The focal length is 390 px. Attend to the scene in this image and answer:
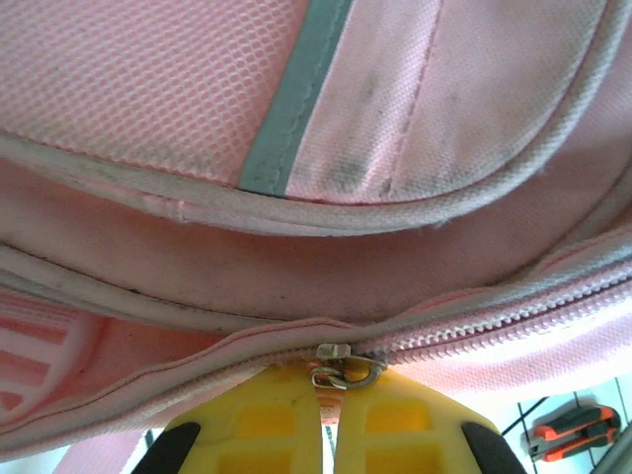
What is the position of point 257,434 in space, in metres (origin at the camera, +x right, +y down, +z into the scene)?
(-0.011, 0.036, 0.072)

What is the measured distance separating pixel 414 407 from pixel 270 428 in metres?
0.027

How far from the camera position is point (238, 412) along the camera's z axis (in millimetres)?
69

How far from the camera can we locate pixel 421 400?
0.072 m

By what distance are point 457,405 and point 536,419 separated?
0.376 meters

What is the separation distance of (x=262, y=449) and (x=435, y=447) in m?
0.026

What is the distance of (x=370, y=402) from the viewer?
0.236 ft

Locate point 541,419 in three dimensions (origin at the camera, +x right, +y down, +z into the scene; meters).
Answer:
(0.218, 0.172, 0.370)

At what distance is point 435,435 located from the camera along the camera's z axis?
2.40 inches

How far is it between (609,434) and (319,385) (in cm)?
47.3

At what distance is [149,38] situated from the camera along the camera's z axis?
8.4 centimetres

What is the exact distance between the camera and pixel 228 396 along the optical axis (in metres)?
0.073

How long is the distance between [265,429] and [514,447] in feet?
1.186

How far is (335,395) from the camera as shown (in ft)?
0.260

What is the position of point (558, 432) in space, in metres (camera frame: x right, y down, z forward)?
(0.228, 0.180, 0.360)

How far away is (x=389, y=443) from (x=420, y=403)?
1.4cm

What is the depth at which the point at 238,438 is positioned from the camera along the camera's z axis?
0.060 m

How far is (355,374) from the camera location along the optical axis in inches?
3.28
